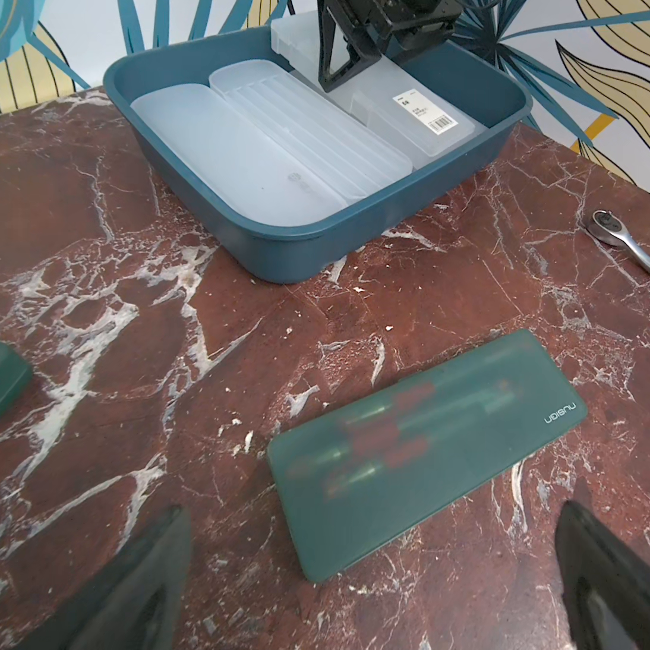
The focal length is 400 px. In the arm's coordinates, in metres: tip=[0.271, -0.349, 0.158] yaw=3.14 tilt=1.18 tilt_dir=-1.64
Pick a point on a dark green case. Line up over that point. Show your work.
Dark green case: pixel (369, 467)
Spot straight below the gripper: (323, 591)
Offset right in the picture ~ 0.020 m
Offset up in the picture ~ 0.051 m
Picture right, in the arm's axes = (cos(yaw), sin(yaw)) = (cos(3.14), sin(3.14)) = (-1.000, 0.002)
Picture up, in the arm's axes = (-sin(yaw), cos(yaw)) = (-0.002, -1.000)
Move = offset right * picture right + offset up * picture up = 0.020 * (-1.000, 0.002) + 0.051 * (-0.002, -1.000) = (-0.020, -0.051) m
New position = tip + move = (0.271, -0.349) + (-0.020, -0.051) = (0.251, -0.400) m
Distance to move = sqrt((-0.020)**2 + (-0.051)**2) = 0.055 m
Lined up before moving (within 0.02 m)? 0.055 >= 0.02, so no
